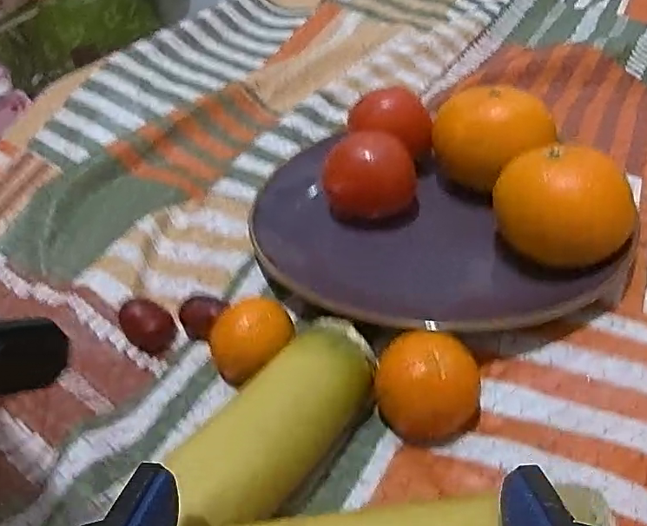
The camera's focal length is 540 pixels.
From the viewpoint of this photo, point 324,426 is 16 centimeters away.
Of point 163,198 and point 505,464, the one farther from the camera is point 163,198.
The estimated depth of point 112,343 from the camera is 23 centimeters.
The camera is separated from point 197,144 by 37 centimeters.
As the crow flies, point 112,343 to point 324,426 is 12 centimeters.
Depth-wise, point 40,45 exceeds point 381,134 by 103 centimeters.
